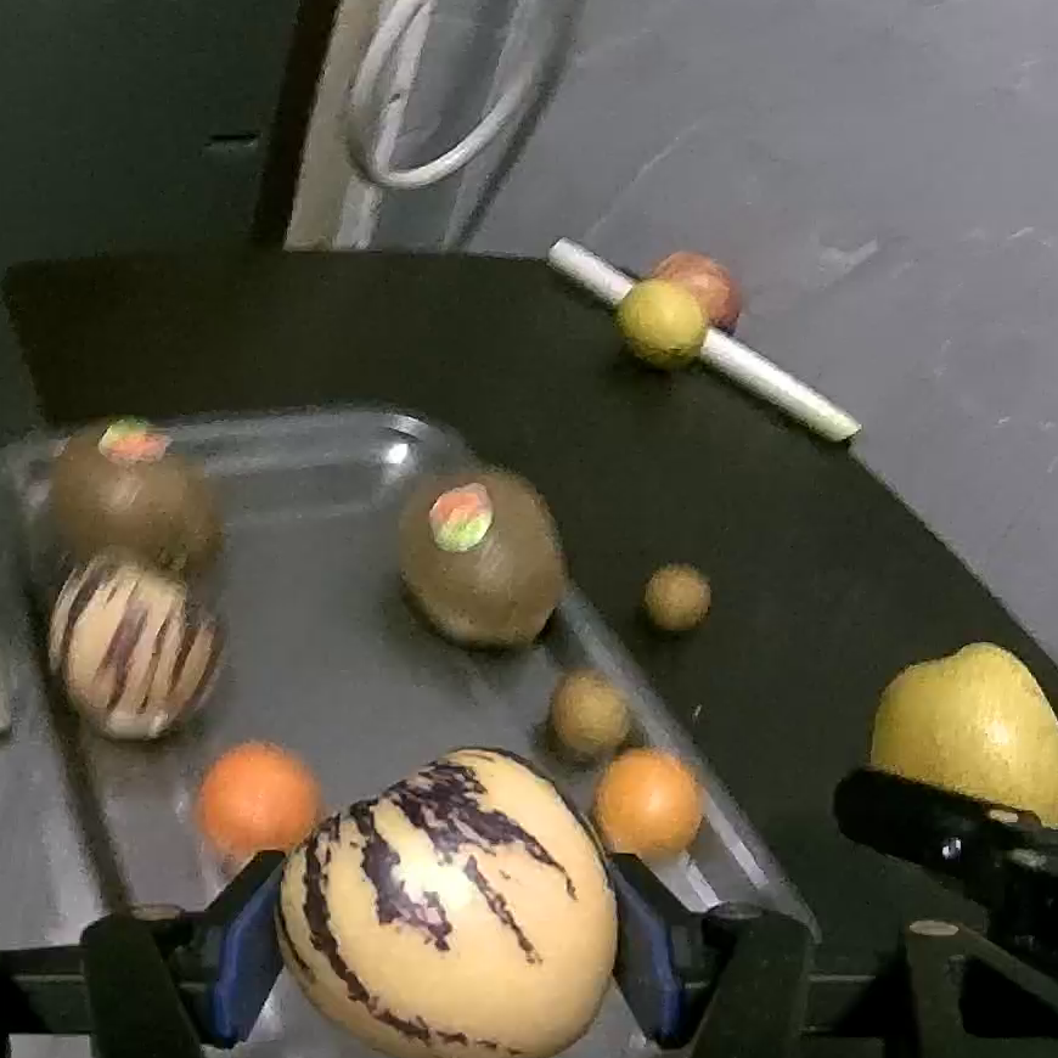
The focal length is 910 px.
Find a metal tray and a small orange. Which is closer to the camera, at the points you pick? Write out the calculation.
Metal tray: pixel (332, 670), depth ≈ 30.5 cm
Small orange: pixel (651, 797), depth ≈ 26.3 cm
Depths: 26.3 < 30.5
Answer: small orange
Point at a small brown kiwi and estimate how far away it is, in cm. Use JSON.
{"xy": [123, 494], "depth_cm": 26.5}
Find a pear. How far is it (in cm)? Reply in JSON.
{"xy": [968, 720], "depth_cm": 18.9}
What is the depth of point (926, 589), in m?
0.464
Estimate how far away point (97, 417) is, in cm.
36.3
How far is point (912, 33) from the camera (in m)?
0.421
